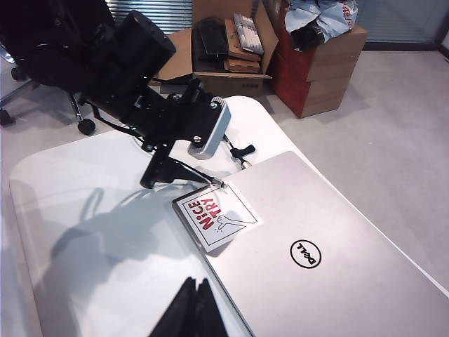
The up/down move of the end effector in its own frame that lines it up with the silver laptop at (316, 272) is 23.7 centimeters down.
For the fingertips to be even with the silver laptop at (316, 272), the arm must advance 21.2 centimeters.
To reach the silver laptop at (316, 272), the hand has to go right.
